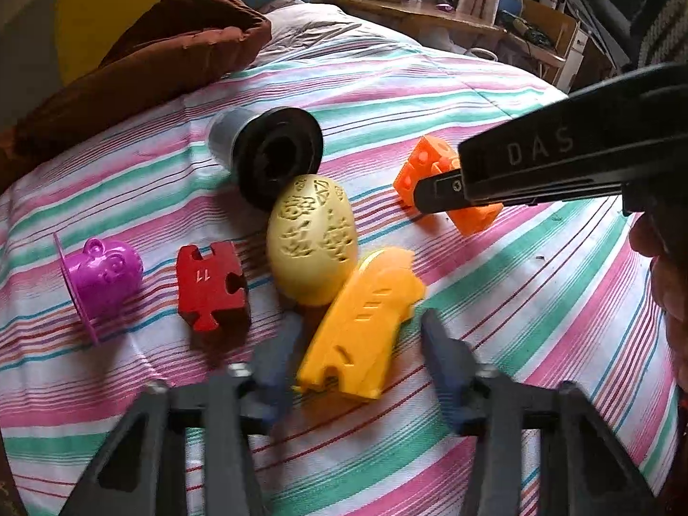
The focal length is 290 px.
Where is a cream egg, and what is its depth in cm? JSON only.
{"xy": [312, 247], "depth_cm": 11.7}
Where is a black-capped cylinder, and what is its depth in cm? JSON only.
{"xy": [269, 151], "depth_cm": 13.6}
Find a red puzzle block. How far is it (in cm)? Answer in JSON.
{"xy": [211, 285], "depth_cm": 11.3}
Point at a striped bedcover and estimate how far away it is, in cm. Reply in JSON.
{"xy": [511, 285], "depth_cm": 14.6}
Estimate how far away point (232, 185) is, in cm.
17.0
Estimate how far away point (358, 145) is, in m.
0.210
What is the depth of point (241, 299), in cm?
11.1
